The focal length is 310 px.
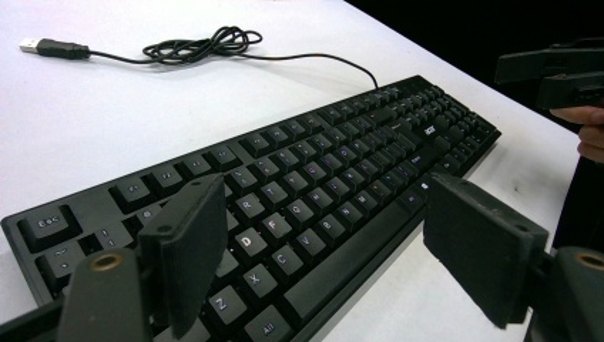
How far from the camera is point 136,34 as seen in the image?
31.2 centimetres

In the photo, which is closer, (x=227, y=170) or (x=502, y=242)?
(x=502, y=242)

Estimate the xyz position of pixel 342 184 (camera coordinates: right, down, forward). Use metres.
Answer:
(0.029, 0.010, 0.211)

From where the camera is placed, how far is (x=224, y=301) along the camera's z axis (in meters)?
0.137

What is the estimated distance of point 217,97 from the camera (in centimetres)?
27.6

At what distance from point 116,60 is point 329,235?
0.245 metres

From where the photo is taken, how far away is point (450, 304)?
0.195 m

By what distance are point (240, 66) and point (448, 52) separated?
22.10 inches

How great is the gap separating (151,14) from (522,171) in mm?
465

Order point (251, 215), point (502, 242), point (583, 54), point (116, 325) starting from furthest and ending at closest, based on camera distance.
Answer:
1. point (583, 54)
2. point (251, 215)
3. point (502, 242)
4. point (116, 325)

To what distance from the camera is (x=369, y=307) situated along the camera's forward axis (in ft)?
0.582

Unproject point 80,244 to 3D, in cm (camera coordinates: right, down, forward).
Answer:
(-9.9, 3.3, 13.7)

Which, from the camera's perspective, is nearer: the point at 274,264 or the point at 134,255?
the point at 134,255

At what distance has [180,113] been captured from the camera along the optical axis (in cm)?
24.7

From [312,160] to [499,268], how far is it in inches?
6.35

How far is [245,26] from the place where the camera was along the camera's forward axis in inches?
15.98

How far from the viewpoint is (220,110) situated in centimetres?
26.5

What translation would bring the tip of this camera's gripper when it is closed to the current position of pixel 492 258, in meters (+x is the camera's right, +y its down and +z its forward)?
(0.034, 0.014, -0.040)

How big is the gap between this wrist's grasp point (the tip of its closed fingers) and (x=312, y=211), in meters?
0.081

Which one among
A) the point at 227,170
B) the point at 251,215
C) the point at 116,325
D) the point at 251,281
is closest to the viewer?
the point at 116,325

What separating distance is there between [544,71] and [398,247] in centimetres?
21.7

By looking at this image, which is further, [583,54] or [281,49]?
[281,49]

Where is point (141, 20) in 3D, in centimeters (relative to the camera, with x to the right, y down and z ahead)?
(-17.4, -16.4, 33.6)

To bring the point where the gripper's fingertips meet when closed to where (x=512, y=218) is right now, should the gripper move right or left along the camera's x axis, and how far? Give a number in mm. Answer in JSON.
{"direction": "right", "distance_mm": 39}

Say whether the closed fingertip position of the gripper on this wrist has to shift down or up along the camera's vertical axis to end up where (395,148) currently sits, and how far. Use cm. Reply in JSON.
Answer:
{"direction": "up", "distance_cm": 2.5}

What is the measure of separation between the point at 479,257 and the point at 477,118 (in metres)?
0.348

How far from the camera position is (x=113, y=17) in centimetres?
32.3
